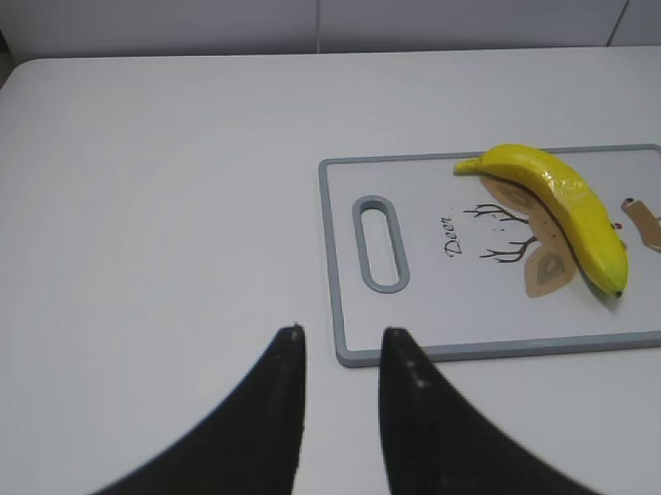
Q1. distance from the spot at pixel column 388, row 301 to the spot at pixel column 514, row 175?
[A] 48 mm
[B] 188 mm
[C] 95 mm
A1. [B] 188 mm

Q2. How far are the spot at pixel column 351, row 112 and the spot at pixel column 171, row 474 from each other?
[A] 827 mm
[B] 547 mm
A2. [B] 547 mm

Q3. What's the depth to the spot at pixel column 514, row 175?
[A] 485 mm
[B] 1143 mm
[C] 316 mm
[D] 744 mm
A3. [A] 485 mm

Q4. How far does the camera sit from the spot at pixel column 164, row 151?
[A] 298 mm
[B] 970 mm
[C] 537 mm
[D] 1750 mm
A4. [C] 537 mm

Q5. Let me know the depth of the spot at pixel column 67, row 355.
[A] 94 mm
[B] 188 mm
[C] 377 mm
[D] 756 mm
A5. [C] 377 mm

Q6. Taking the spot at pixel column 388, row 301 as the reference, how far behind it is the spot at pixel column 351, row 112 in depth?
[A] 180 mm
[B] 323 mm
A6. [A] 180 mm

